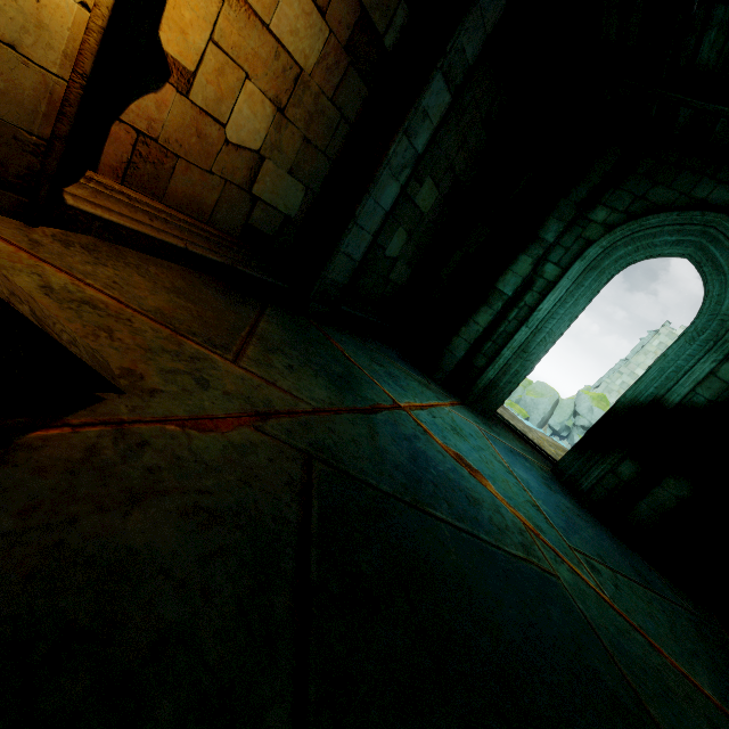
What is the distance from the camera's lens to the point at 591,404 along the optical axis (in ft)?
161

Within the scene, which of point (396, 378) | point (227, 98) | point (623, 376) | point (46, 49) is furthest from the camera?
point (623, 376)

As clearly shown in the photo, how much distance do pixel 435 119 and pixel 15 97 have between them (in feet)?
14.7

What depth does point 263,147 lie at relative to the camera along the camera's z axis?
13.2ft

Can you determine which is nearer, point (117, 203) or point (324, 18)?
point (117, 203)

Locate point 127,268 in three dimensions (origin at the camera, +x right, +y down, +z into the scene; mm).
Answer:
(-1956, -793, 3002)

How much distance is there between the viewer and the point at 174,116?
329 centimetres

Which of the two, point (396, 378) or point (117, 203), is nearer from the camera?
point (117, 203)

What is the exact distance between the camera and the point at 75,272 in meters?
2.47

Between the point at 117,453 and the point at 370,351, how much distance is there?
4.36m

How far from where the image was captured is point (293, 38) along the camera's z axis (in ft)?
11.9

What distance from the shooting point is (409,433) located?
3.71 meters

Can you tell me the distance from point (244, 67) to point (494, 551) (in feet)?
15.7

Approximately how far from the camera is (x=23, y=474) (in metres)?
1.22

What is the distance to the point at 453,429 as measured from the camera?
4770mm

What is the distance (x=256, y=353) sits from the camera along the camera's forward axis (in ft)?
10.2

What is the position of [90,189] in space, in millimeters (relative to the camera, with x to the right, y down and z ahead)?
(-2261, -1443, 3008)

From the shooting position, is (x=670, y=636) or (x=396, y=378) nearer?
(x=670, y=636)

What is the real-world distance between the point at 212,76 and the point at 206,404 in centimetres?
315

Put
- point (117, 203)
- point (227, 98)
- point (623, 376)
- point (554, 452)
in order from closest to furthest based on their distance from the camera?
point (117, 203) → point (227, 98) → point (554, 452) → point (623, 376)

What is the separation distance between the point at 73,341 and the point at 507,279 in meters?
6.18

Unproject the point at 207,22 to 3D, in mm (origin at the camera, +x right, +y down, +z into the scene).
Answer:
(-1331, -2909, 3098)

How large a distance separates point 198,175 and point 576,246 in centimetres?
562
